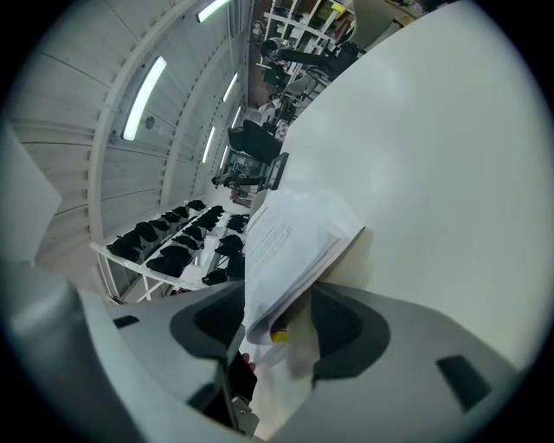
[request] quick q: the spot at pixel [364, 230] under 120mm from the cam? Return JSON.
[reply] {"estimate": true}
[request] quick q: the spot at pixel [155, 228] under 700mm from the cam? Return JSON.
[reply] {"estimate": false}
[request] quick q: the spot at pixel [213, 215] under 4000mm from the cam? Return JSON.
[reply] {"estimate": true}
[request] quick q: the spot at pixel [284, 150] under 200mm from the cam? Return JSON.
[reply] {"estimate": false}
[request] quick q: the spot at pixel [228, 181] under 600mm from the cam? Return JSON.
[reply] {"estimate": false}
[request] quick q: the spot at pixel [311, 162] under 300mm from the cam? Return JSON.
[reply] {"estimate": true}
